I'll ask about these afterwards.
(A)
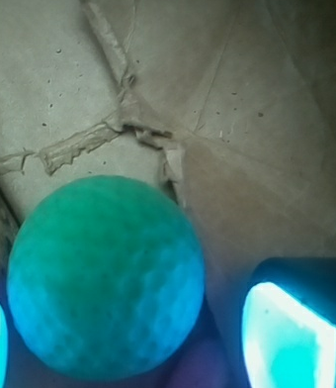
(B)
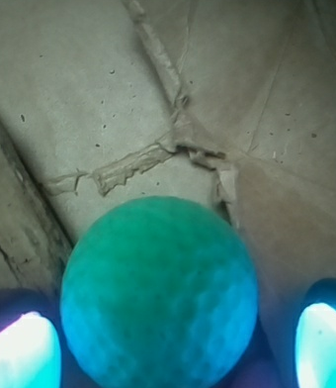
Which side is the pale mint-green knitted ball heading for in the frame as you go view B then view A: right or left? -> left
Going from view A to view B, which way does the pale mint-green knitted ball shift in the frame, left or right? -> right
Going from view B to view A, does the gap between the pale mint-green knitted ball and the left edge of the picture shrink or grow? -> shrink
